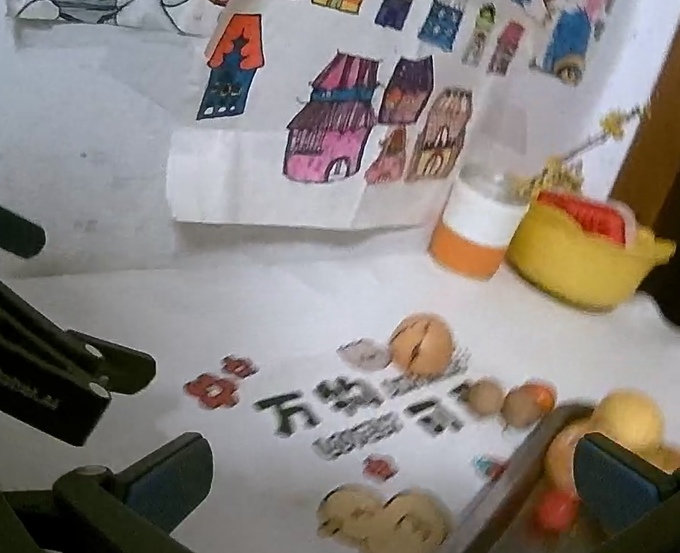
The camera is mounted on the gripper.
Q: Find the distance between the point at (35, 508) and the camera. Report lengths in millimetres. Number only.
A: 72
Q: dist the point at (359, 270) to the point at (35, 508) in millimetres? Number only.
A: 444
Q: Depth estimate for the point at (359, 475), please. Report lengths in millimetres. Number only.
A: 286
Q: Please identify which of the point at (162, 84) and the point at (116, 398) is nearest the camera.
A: point at (116, 398)
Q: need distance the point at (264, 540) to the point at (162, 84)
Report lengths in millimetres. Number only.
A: 278
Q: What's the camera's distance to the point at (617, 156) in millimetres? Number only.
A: 681
